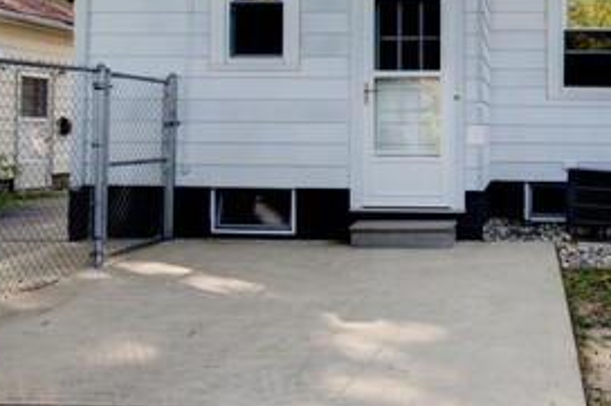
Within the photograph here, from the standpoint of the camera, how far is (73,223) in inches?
325

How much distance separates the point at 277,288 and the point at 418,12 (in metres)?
3.19

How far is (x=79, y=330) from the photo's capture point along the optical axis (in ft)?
15.5

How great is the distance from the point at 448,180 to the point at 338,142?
1099mm

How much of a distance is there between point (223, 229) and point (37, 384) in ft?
13.8

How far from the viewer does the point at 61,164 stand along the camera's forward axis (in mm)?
15142

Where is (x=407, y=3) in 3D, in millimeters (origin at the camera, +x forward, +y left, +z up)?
(7379, -973, 1880)

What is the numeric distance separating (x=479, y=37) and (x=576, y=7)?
1823 mm

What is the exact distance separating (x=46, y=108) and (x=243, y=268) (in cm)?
949

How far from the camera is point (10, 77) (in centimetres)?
1402

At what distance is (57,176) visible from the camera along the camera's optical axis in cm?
1491

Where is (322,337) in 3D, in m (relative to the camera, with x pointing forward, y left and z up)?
(4.38, -0.11, -0.74)

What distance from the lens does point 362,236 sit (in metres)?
7.20

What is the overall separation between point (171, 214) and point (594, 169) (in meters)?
4.16

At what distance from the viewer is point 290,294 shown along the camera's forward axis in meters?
5.43

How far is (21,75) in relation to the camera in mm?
13933

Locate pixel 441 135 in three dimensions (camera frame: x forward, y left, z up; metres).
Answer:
(7.23, -1.27, 0.63)

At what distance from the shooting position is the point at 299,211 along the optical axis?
773 cm
